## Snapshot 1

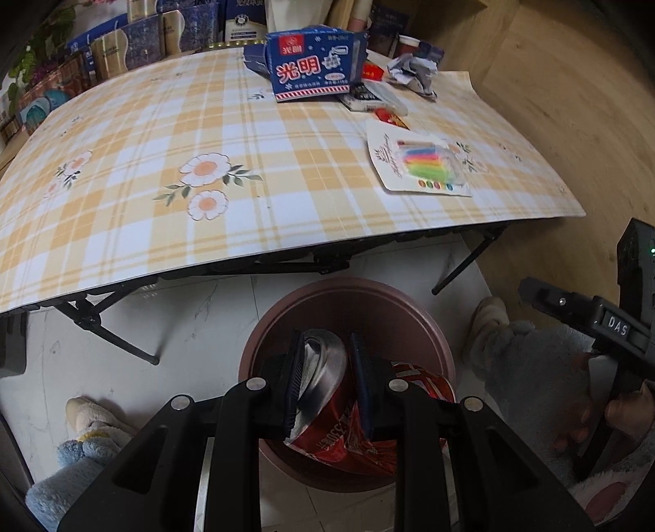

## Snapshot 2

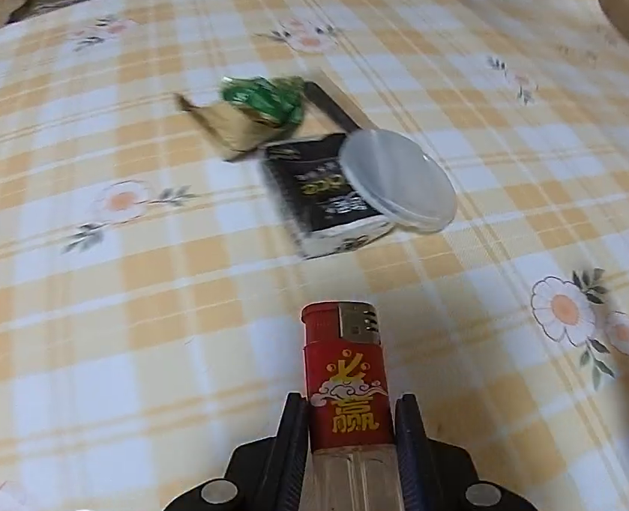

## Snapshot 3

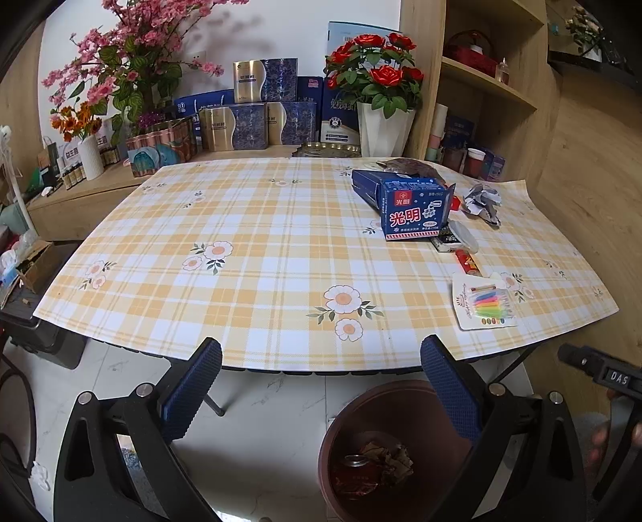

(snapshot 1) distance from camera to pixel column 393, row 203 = 17.3 cm.
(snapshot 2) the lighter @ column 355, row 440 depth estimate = 11.2 cm.
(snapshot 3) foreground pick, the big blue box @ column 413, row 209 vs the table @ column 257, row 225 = The big blue box.
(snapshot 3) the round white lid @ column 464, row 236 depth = 33.6 cm.
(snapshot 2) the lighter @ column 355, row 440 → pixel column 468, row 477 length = 3.8 cm.
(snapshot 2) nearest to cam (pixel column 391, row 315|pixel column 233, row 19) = Pixel column 391, row 315.
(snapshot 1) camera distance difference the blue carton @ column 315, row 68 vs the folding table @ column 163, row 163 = 3.9 cm.
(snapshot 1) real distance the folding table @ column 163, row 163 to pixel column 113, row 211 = 5.6 cm.
